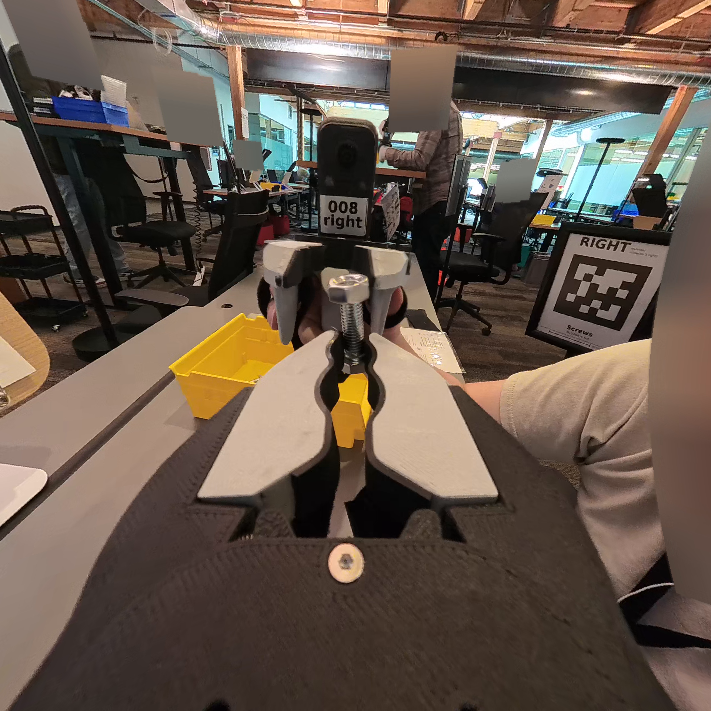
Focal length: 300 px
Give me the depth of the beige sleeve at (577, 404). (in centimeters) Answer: Roughly 32.1 centimeters.
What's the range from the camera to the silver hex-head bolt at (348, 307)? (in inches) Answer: Roughly 4.7 inches.
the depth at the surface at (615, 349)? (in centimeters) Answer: Roughly 32.1 centimeters.
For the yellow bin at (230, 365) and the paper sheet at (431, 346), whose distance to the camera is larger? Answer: The paper sheet.
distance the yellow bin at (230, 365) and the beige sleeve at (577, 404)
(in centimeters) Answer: Roughly 54.4 centimeters.
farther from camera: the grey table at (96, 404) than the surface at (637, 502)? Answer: Yes.
